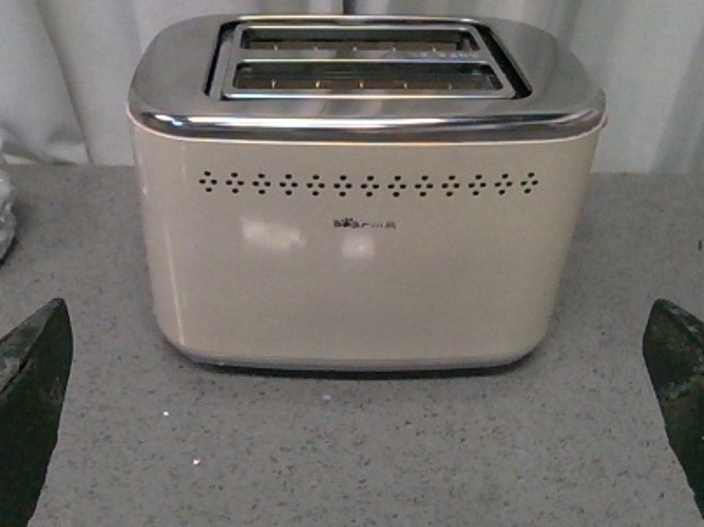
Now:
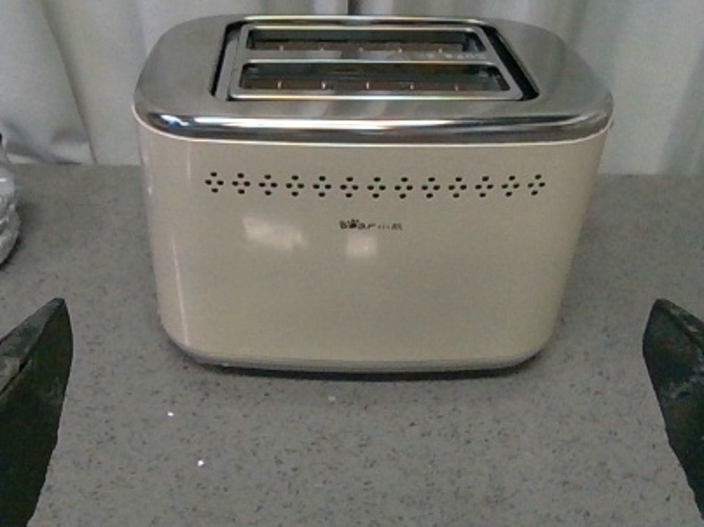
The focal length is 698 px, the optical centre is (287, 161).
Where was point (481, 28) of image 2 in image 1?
[474, 27]
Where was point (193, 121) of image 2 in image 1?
[186, 120]
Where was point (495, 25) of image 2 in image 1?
[488, 24]
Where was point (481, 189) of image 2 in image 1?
[474, 187]
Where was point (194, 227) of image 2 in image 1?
[189, 227]
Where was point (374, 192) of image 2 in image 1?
[368, 191]
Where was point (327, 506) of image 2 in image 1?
[322, 505]
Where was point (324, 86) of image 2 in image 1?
[318, 85]
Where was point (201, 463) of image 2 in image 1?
[197, 462]
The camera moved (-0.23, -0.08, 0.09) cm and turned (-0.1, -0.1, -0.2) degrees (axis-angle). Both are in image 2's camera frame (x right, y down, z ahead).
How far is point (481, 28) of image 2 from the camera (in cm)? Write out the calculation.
Match in image 1: (474, 27)
Lens distortion: small
Without the rotation = (474, 27) rotated by (0.1, 0.1, 0.2) degrees = (476, 26)
Shift in x = 476 − 481 = -5 px, too small to triangulate
Estimated depth ≈ 45.2 cm
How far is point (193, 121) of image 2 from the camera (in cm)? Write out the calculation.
Match in image 1: (186, 120)
Lens distortion: small
Without the rotation = (186, 120) rotated by (0.1, 0.1, 0.2) degrees = (187, 118)
Shift in x = 187 − 193 = -6 px, too small to triangulate
Estimated depth ≈ 33.4 cm
